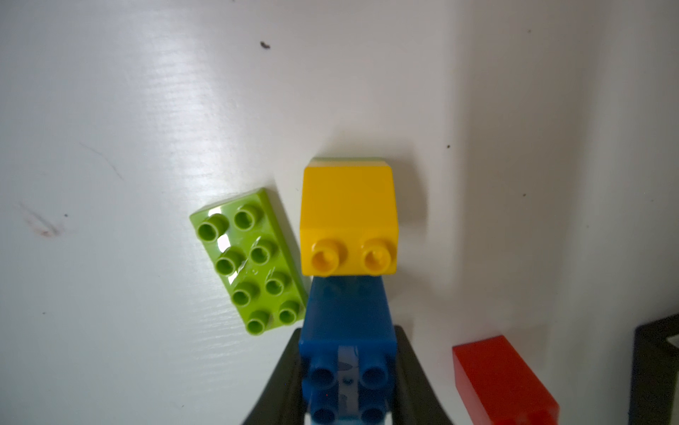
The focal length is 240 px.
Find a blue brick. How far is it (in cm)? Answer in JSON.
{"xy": [347, 338], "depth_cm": 7.3}
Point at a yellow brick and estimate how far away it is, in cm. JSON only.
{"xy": [350, 220], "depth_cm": 8.3}
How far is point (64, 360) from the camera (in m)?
0.126
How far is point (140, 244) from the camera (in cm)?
11.0
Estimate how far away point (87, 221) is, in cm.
10.5
